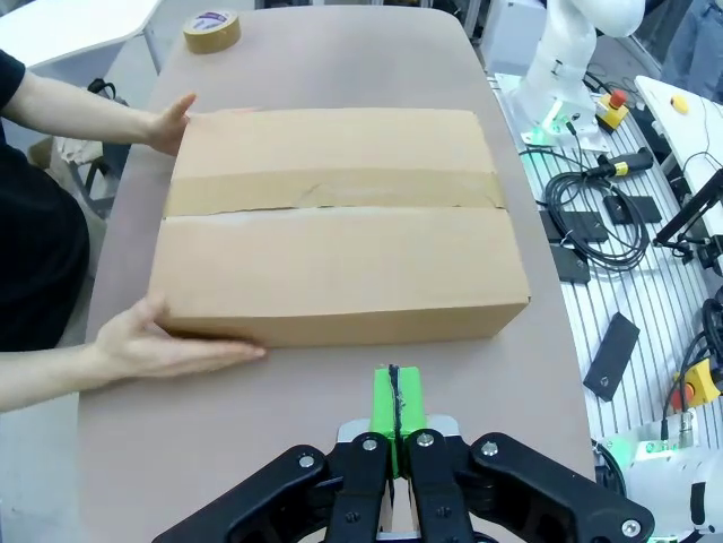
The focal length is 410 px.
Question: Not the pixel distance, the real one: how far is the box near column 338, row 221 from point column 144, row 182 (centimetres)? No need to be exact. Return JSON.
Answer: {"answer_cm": 33}

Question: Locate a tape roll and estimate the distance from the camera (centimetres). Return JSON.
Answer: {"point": [210, 29], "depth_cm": 62}

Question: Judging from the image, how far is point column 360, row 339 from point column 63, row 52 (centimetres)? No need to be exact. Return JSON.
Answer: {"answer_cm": 102}

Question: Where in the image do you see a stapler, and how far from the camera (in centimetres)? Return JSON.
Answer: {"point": null, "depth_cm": null}

